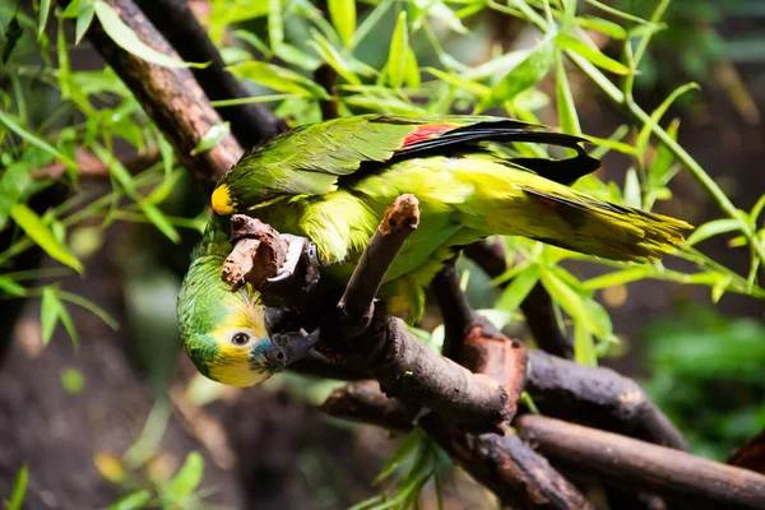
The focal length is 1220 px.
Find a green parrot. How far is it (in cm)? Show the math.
Pixel: (355, 203)
Opposite edges: (186, 276), (596, 168)
Span in the image = sqrt((596 - 186)^2 + (276 - 168)^2) = 424 px
Actual span: about 24.5 cm
Depth = focal length * actual span / span in the image = 1220 * 24.5 / 424 = 70.5 cm
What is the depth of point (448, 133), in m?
0.71
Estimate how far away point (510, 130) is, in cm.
70.7
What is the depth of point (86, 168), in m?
1.00
